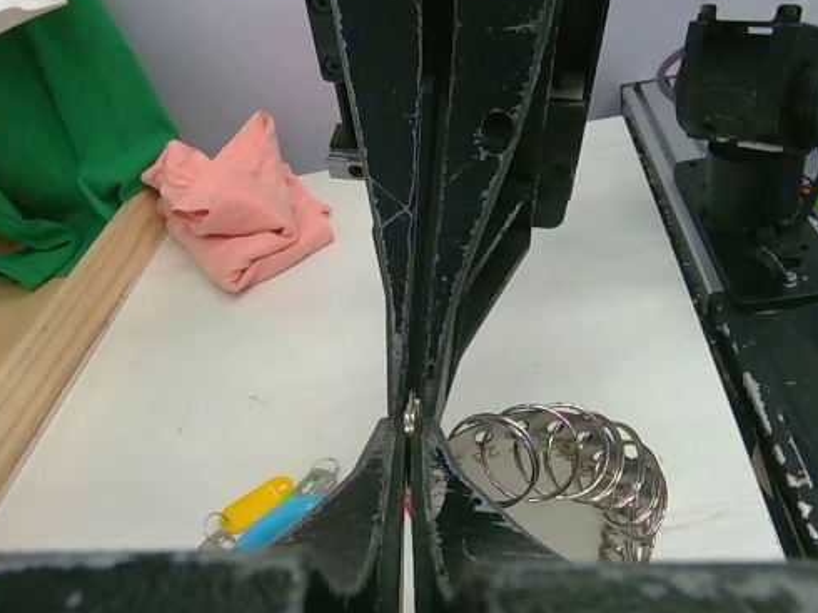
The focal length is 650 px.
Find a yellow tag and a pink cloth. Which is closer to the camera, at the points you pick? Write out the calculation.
Yellow tag: at (251, 506), depth ≈ 38.8 cm
Pink cloth: at (239, 212), depth ≈ 57.8 cm
Depths: 38.8 < 57.8
Closer: yellow tag
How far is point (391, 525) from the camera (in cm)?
8.7
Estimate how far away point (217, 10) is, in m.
0.676
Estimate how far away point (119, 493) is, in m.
0.427
